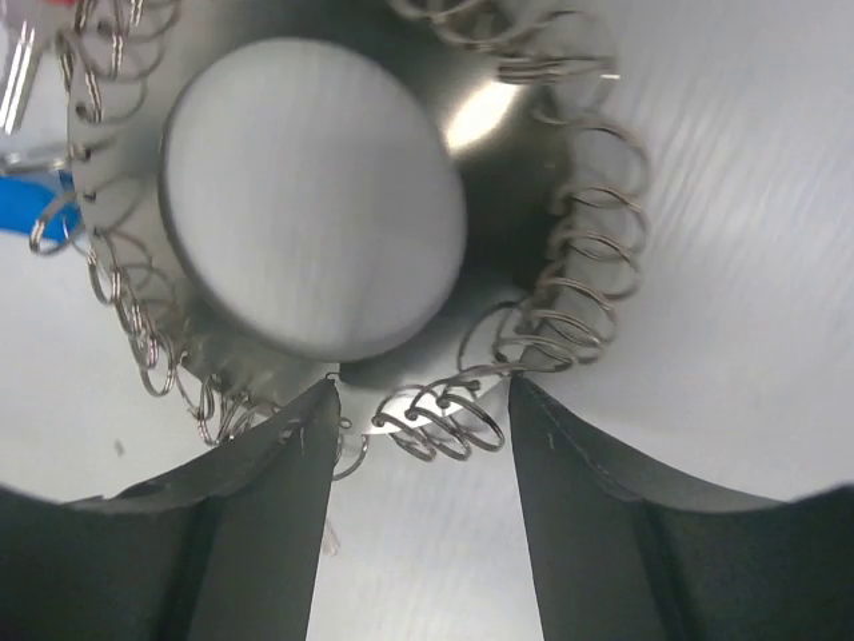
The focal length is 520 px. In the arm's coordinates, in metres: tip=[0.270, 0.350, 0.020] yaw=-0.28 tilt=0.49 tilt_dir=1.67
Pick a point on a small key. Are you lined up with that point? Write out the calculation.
Small key: pixel (43, 23)
Going straight down, the gripper lands at: (426, 383)
Gap right in the image ≈ -0.099 m
Gap up in the image ≈ 0.094 m
Image right, in the arm's axes = (cos(yaw), sin(yaw)) = (cos(-0.28), sin(-0.28)) = (0.961, -0.276)
Image up, in the arm's axes = (-sin(yaw), cos(yaw)) = (0.276, 0.961)
Move = gap right × image right + gap up × image up = -0.099 × (0.961, -0.276) + 0.094 × (0.276, 0.961) = (-0.069, 0.118) m
New position = tip + move = (0.270, 0.350) + (-0.069, 0.118) = (0.201, 0.468) m
Length of the move = √((-0.069)² + 0.118²) = 0.137 m
Lined up (within 0.02 m)? 0.137 ≥ 0.02, so no
